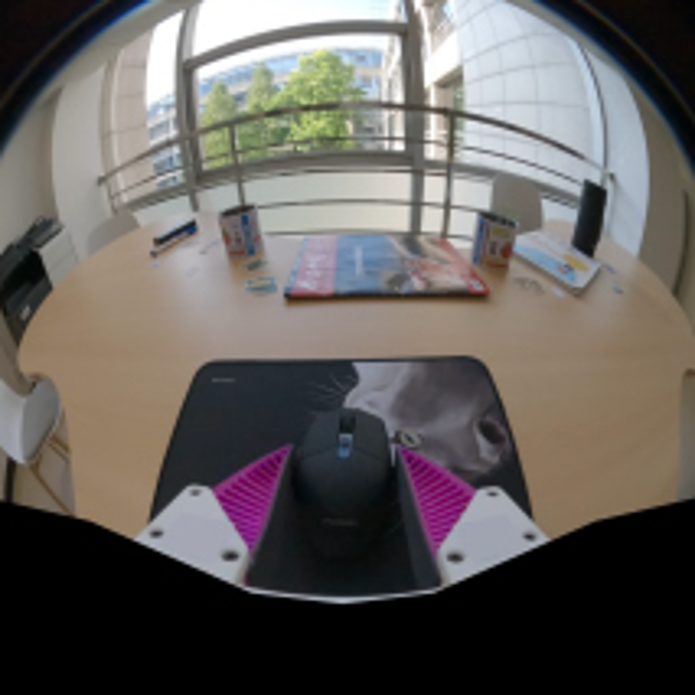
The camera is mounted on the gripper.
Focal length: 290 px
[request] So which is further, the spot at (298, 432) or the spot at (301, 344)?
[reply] The spot at (301, 344) sits farther back.
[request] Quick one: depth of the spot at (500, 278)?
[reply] The depth is 40.0 cm.
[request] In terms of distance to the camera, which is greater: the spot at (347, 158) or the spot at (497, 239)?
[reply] That would be the spot at (347, 158).
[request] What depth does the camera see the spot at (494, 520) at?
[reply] The depth is 7.7 cm.
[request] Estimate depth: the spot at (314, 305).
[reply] 35.7 cm from the camera.
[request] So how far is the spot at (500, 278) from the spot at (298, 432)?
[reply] roughly 37.9 cm
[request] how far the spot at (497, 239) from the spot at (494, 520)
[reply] I'd say 42.2 cm.
